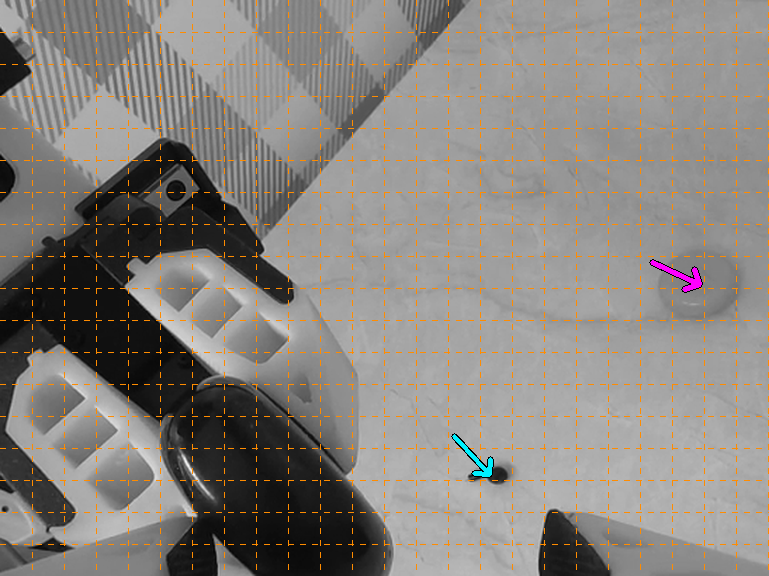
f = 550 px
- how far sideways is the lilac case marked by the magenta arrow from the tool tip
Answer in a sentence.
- The lateral offset of the lilac case marked by the magenta arrow from the gripper fingertips is 228 millimeters to the right.
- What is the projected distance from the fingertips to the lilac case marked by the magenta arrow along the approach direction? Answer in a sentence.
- Measured along the approach axis, the fingertips are short of the lilac case marked by the magenta arrow by 293 millimeters.
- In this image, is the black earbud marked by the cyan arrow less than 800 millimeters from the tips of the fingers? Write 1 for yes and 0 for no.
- 1
